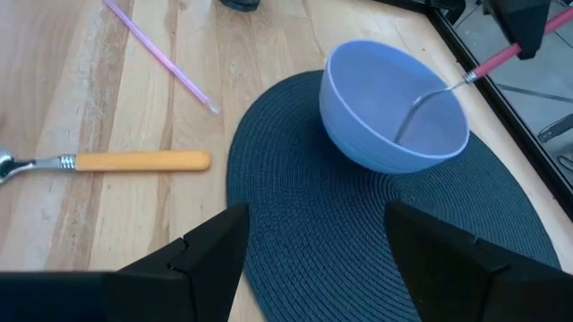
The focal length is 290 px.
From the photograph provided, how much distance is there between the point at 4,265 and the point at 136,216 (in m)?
0.073

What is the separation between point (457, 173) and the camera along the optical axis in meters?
0.354

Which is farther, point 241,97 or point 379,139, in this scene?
point 241,97

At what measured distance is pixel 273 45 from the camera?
0.379 meters

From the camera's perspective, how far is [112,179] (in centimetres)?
21.9

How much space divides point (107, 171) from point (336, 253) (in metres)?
0.193

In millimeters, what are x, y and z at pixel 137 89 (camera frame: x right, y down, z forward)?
(-142, -68, 271)

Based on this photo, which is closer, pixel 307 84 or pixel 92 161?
pixel 92 161

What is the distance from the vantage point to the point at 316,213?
0.260 m

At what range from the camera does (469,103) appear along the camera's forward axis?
0.467 m

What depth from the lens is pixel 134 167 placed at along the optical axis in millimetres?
224

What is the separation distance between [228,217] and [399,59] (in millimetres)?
295

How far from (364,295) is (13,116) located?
1.009 feet

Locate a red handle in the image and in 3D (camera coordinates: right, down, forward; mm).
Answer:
[497,61], at (182, -88, 250)

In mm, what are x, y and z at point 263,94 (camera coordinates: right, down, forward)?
(-27, -75, 321)

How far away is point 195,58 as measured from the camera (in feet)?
1.047

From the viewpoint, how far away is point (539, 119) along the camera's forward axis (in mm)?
2408

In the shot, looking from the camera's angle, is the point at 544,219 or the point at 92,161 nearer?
the point at 92,161
